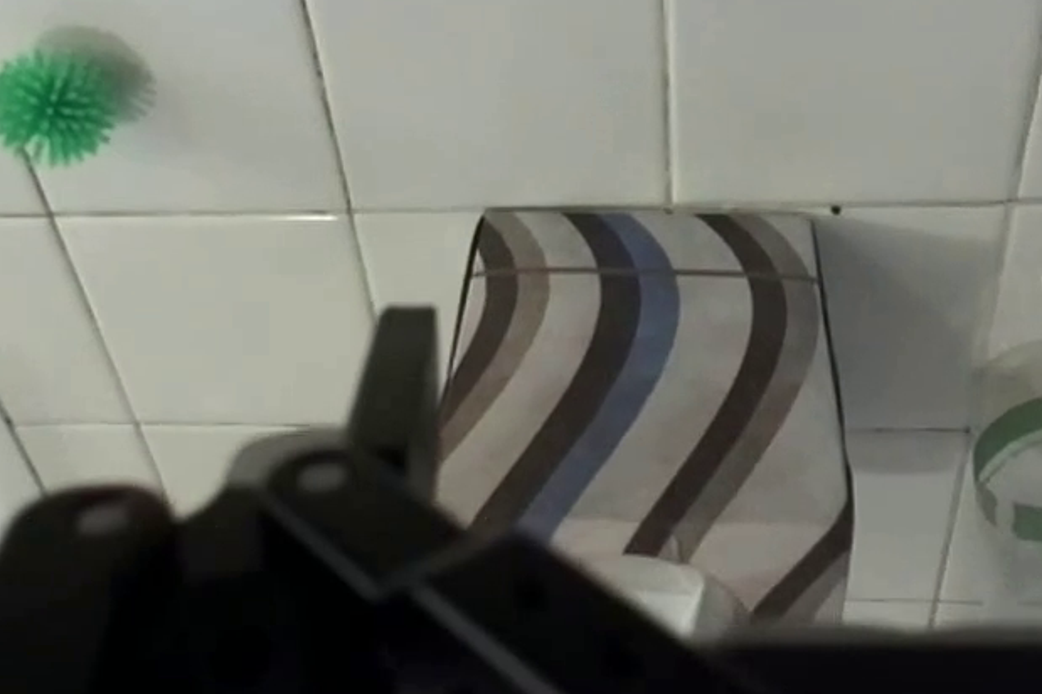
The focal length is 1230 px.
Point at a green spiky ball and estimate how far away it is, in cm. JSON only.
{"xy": [56, 91], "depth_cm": 38.2}
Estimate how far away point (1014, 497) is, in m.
0.426
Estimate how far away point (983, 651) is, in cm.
9.5
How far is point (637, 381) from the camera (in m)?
0.361
